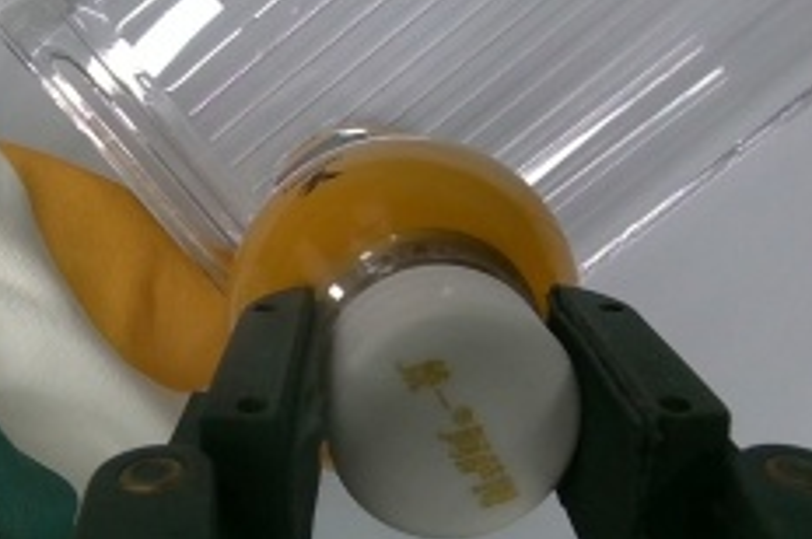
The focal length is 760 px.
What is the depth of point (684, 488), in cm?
7.5
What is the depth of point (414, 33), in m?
0.24
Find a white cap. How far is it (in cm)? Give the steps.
Location: (449, 365)
Edge pixels: (453, 267), (453, 537)
Apparent span = 537 − 267 = 270 px
Actual span ≈ 3.3 cm
Distance = focal length × actual span / apparent span = 760 × 3.3 / 270 = 9.3 cm
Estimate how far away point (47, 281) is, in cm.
16.4
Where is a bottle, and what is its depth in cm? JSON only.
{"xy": [400, 222], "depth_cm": 11.2}
